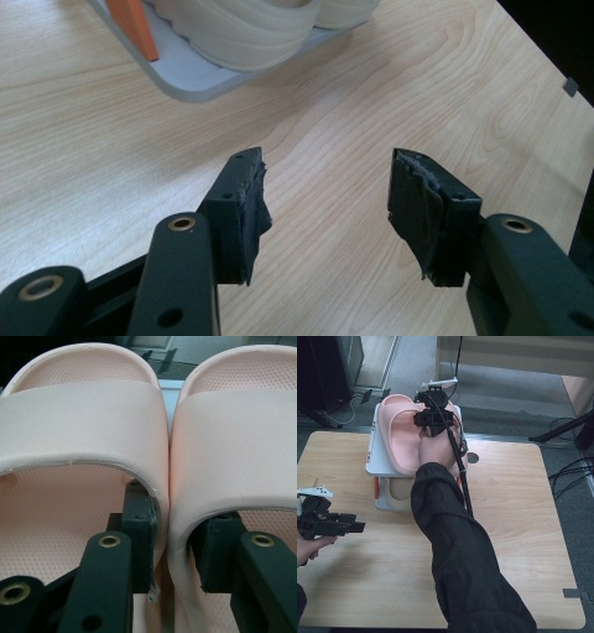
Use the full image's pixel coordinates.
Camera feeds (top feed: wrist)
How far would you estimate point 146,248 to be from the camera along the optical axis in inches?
6.00

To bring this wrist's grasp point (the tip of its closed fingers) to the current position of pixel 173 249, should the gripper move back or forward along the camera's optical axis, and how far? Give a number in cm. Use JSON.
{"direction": "back", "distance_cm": 4.8}

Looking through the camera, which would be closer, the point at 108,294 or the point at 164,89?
the point at 108,294

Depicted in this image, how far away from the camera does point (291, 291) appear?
0.566ft

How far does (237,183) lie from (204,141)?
0.370 feet

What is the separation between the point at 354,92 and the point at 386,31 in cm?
10.7

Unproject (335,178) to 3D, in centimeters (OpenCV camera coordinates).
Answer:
(2.7, 0.7, 21.7)

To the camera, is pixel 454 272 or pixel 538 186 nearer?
pixel 454 272

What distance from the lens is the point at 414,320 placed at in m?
0.197

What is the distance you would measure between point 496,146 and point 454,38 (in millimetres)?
149

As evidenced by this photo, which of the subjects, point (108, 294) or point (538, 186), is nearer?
point (108, 294)

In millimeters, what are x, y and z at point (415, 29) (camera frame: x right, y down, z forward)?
(134, -157, 343)

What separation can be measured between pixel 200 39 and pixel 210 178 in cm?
8.7

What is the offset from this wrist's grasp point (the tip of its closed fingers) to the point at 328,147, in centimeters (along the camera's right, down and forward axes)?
(1.3, -1.7, 11.4)

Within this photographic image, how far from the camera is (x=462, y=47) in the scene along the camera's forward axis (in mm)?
372

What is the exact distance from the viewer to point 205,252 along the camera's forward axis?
6.3 centimetres

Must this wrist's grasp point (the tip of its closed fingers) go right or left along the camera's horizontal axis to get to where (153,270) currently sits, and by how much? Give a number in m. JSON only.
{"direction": "left", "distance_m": 0.037}

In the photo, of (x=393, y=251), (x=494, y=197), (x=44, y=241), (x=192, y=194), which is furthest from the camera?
(x=494, y=197)

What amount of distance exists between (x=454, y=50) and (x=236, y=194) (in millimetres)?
377

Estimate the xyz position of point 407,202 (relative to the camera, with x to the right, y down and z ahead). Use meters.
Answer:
(0.035, 0.011, 0.096)

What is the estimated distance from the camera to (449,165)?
0.895 ft

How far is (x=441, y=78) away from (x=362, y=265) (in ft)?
0.772

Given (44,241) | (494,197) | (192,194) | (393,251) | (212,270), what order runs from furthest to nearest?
(494,197) > (393,251) > (192,194) > (44,241) > (212,270)

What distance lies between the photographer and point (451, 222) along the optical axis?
0.075 meters

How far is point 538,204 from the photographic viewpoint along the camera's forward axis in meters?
0.307

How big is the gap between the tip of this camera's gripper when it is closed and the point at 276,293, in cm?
9.2

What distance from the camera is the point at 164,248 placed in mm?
64
